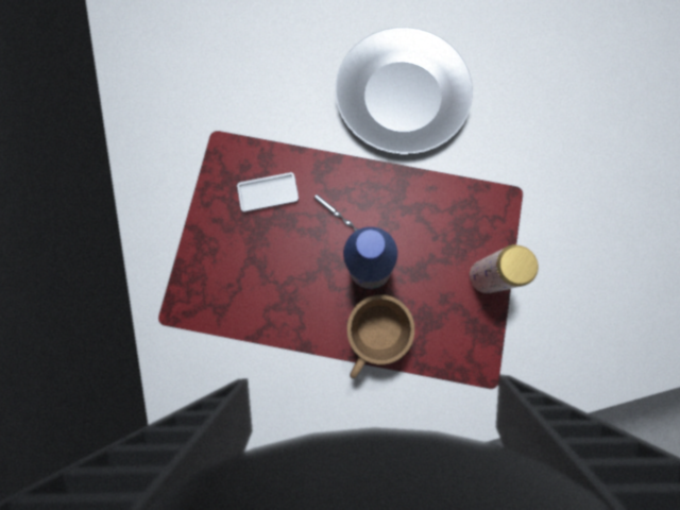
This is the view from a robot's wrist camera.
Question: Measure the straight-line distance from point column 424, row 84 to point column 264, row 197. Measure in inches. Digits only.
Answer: 13.2

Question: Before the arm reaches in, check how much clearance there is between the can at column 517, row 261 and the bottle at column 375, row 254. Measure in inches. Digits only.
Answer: 4.9

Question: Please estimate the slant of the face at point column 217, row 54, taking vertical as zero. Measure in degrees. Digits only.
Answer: 90

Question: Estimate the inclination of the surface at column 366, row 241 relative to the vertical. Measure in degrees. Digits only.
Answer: 90

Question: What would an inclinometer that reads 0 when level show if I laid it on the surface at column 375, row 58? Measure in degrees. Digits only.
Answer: 22

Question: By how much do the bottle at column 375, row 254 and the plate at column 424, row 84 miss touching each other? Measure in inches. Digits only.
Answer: 6.1

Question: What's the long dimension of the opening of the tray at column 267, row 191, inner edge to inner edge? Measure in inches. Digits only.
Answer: 3.4

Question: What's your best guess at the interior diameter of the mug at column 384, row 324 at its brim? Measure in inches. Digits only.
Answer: 3.2

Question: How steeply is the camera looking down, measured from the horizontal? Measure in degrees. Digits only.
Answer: 80

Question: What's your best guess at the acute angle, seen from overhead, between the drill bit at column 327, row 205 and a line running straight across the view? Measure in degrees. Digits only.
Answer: 40

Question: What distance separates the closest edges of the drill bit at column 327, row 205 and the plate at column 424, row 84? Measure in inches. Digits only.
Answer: 4.5

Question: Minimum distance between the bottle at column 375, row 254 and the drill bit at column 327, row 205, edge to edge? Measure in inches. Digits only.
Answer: 0.9

